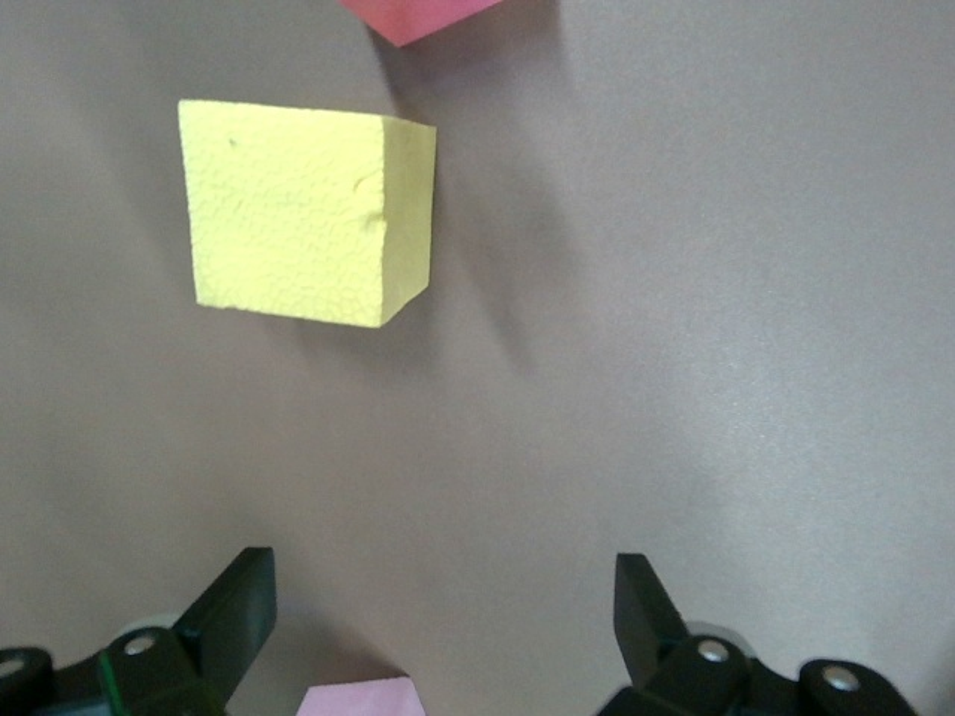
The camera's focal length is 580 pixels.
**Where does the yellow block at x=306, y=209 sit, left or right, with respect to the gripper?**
left

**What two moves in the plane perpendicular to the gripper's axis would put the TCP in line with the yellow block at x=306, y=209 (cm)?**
left by 3.9; up by 10.5

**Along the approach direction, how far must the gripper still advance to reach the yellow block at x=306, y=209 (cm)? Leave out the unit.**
0.6

